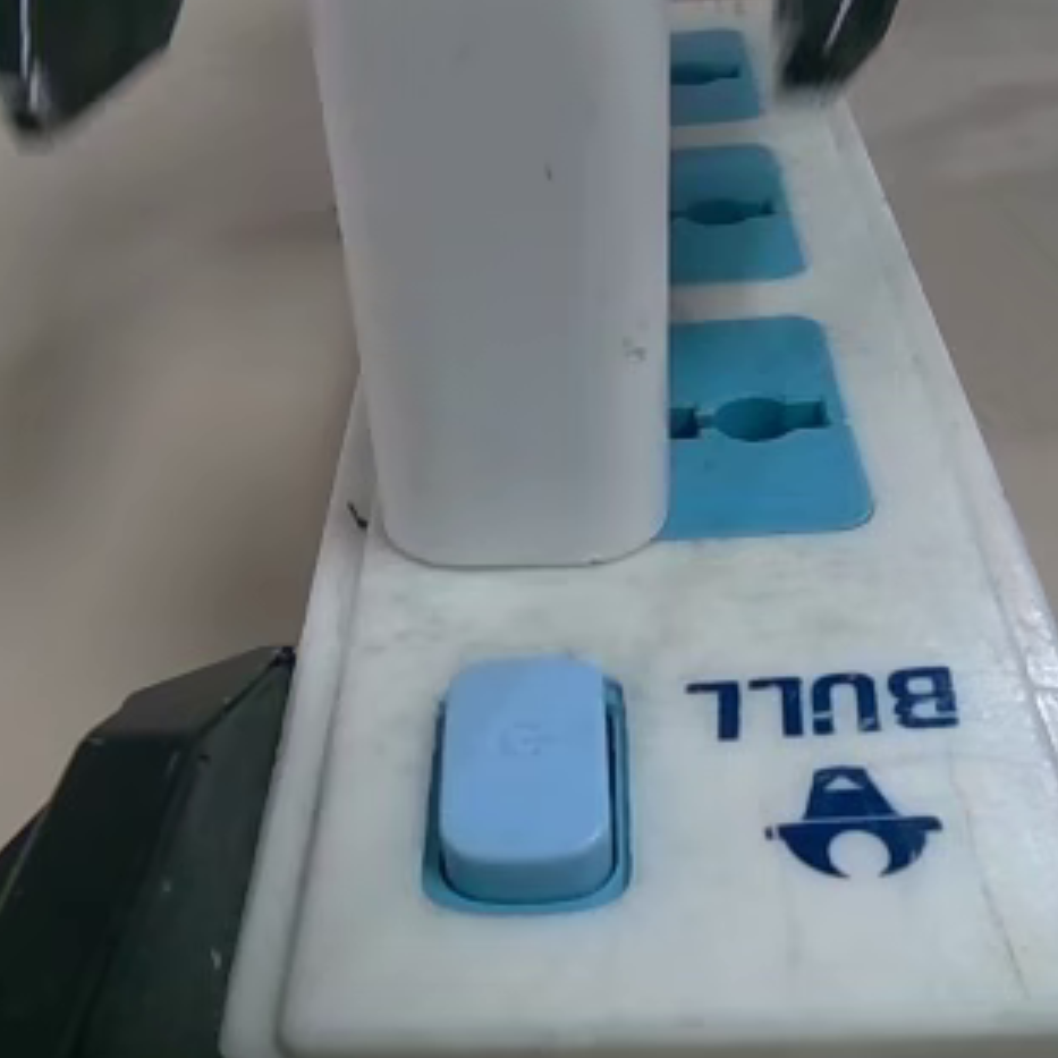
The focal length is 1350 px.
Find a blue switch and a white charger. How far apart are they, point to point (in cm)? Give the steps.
Blue switch: at (522, 780), depth ~ 8.4 cm
White charger: at (484, 185), depth ~ 8.6 cm
Difference across the image ~ 3.8 cm
Depth difference = 8.6 - 8.4 = 0.2 cm
Distance = sqrt(difference across the image**2 + depth difference**2) = sqrt(3.8**2 + 0.2**2) = 3.8 cm
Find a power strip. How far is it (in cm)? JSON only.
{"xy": [899, 767], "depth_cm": 8.8}
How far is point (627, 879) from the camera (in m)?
0.083
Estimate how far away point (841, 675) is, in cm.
9.5
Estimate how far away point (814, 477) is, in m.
0.111
